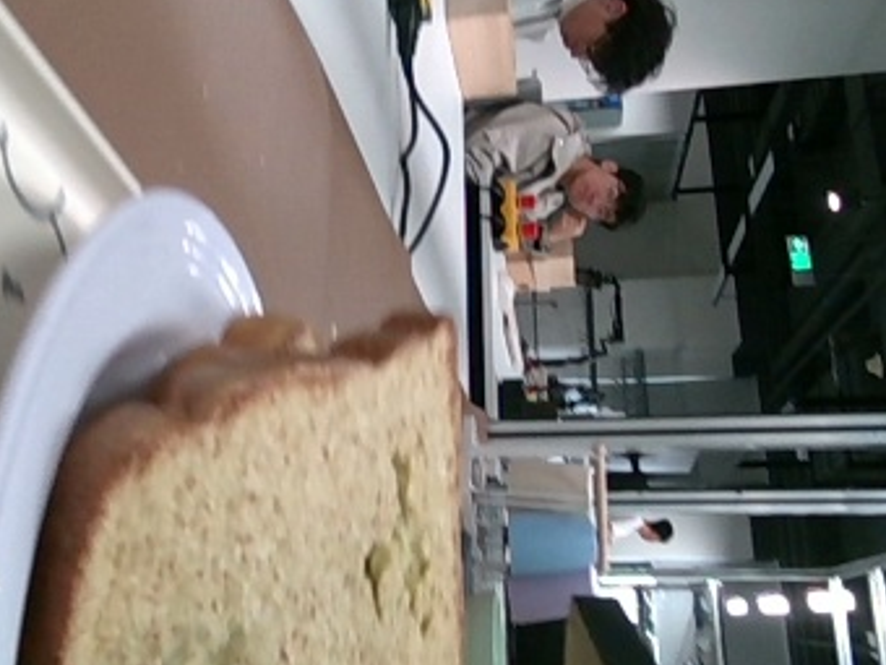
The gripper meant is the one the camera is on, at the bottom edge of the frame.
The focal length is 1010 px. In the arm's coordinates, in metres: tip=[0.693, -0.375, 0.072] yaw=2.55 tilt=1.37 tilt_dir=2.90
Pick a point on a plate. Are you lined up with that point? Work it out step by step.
Plate: at (152, 288)
Going straight down, the gripper lands at: (126, 647)
Gap right in the image ≈ 0.026 m
Gap up in the image ≈ 0.068 m
Image right, in the arm's axes = (cos(yaw), sin(yaw)) = (cos(2.55), sin(2.55)) = (-0.830, 0.558)
Image up, in the arm's axes = (-sin(yaw), cos(yaw)) = (-0.558, -0.830)
Move = gap right × image right + gap up × image up = 0.026 × (-0.830, 0.558) + 0.068 × (-0.558, -0.830) = (-0.060, -0.042) m
Goal = tip + move = (0.693, -0.375) + (-0.060, -0.042) = (0.633, -0.417) m
Length of the move = √((-0.060)² + (-0.042)²) = 0.073 m
Lined up (within 0.02 m)? 0.073 ≥ 0.02, so no
